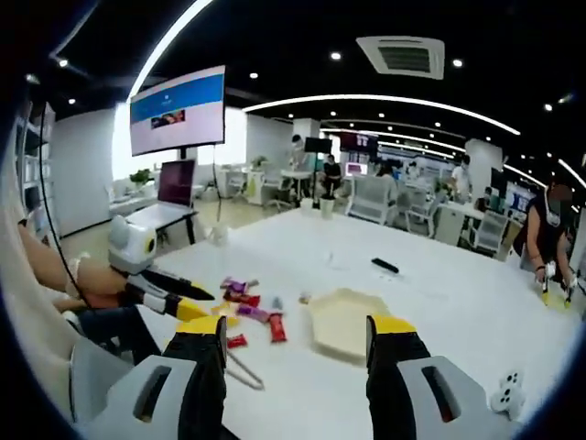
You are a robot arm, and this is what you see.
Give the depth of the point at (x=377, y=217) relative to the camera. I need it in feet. 6.8 ft
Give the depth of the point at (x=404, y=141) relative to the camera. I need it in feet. 16.3 ft
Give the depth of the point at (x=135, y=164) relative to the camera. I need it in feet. 9.7 ft
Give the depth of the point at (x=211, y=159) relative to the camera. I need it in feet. 15.2 ft
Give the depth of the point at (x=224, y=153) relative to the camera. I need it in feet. 15.9 ft
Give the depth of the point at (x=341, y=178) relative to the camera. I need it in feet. 15.2 ft
